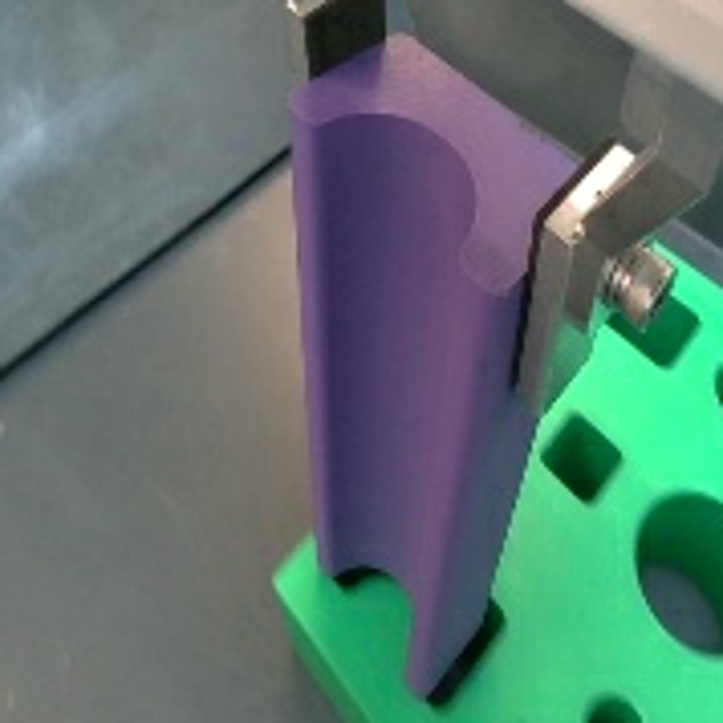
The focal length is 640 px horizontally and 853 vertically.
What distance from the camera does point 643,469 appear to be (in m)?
0.255

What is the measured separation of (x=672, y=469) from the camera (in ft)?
0.833

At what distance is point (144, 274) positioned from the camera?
40.7 centimetres

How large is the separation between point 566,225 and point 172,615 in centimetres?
25.3

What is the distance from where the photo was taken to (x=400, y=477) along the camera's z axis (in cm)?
19.1

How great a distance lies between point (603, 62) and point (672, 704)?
30.5 centimetres

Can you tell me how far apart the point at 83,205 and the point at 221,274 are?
0.281 ft

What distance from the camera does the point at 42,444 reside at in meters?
0.349

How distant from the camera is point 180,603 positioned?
29.8cm

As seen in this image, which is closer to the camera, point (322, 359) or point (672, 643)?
point (322, 359)

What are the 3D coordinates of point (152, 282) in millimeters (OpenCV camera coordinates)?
(-128, -37, 403)

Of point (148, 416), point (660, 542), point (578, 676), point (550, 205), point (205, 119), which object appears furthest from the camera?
point (205, 119)

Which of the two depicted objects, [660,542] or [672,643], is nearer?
[672,643]

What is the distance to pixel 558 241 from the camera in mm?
98

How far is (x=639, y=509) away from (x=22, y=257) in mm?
345

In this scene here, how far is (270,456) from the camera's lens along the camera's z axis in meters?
0.333

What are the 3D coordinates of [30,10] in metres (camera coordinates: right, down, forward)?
(-0.195, -0.156, 0.391)

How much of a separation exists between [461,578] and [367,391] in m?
0.045

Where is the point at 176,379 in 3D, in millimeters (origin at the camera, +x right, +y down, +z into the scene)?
(-103, 8, 363)

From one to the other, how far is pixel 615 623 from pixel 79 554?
24.7 centimetres

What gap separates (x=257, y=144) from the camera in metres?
0.442

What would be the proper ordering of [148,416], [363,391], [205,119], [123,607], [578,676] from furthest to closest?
[205,119], [148,416], [123,607], [578,676], [363,391]

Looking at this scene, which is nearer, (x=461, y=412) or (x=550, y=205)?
(x=550, y=205)
